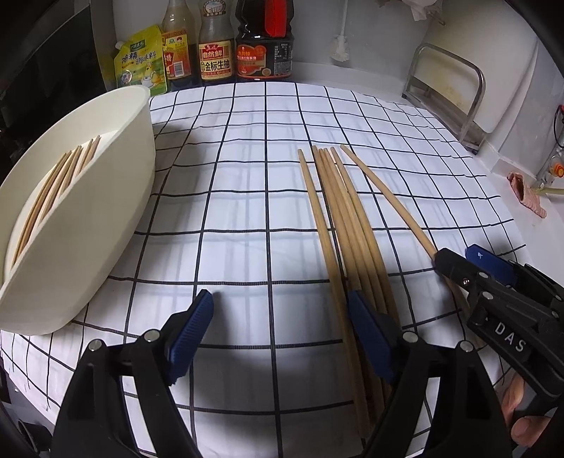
- If you stretched a string from the surface at 441,309 straight to the surface at 161,119, how long would it be, in centimetres? Roughly is fine.
- 39 cm
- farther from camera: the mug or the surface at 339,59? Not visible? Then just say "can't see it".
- can't see it
- So how far away from us is the cream oval plastic tub in this picture, in centimetres? Roughly is fine. Not visible? Then just say "can't see it".
- 10 cm
- The surface at 451,188 is how far from the camera, in centimetres? Roughly is fine.
- 19 cm
